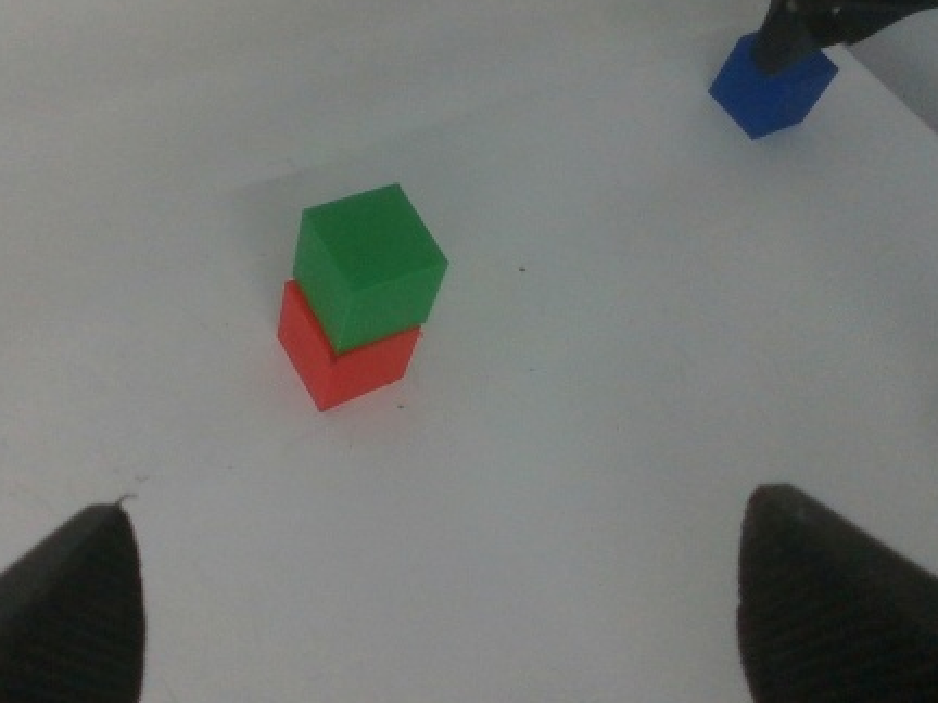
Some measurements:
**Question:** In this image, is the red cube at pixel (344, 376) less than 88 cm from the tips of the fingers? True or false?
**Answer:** True.

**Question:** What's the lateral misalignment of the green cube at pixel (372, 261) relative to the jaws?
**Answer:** Left: 19 mm.

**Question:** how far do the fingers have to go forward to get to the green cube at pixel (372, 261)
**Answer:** 305 mm.

